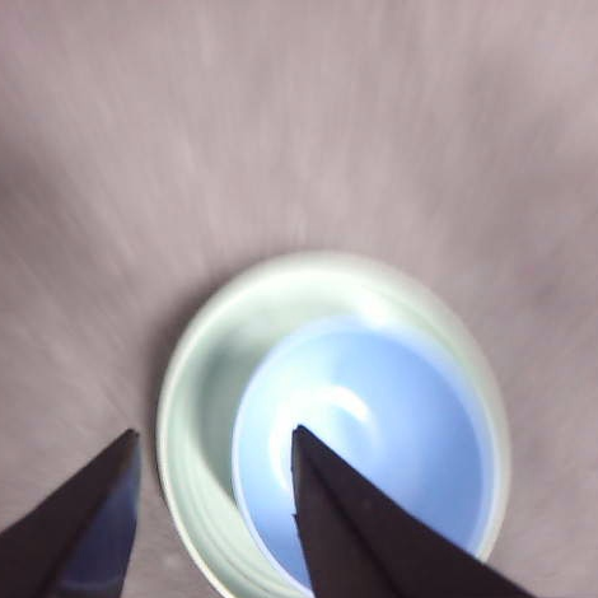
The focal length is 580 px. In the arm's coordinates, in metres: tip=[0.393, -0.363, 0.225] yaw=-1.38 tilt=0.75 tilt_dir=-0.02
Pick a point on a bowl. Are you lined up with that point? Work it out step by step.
Bowl: at (379, 391)
Spot straight below the gripper: (149, 496)
Error right in the picture ≈ 0.130 m
Error up in the picture ≈ 0.058 m
Picture right, in the arm's axes = (cos(yaw), sin(yaw)) = (cos(-1.38), sin(-1.38)) = (0.190, -0.982)
Picture up, in the arm's axes = (-sin(yaw), cos(yaw)) = (0.982, 0.190)
Move = error right × picture right + error up × picture up = 0.130 × (0.190, -0.982) + 0.058 × (0.982, 0.190) = (0.082, -0.117) m
Goal = tip + move = (0.393, -0.363) + (0.082, -0.117) = (0.475, -0.480) m
Length of the move = √(0.082² + (-0.117)²) = 0.143 m
Lined up (within 0.02 m)? 0.143 ≥ 0.02, so no
